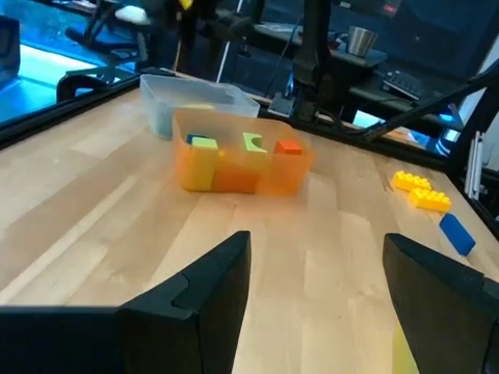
**Question:** Dragging both straight at the camera, does the yellow brick at (431, 201) reach it after the yellow block at (401, 357)?
A) no B) yes
**Answer:** B) yes

**Question:** If the image is covered over from the top downward, is the yellow brick at (431, 201) hidden before the yellow block at (401, 357)?
A) no B) yes
**Answer:** B) yes

**Question:** Would the yellow block at (401, 357) need a longer hook than the yellow brick at (431, 201) to pull it in to the camera?
A) yes B) no
**Answer:** B) no

**Question:** Once the picture is rotated 180 degrees, which would have the larger top-origin y pixel value, the yellow brick at (431, 201) or the yellow block at (401, 357)?
A) the yellow block B) the yellow brick
**Answer:** B) the yellow brick

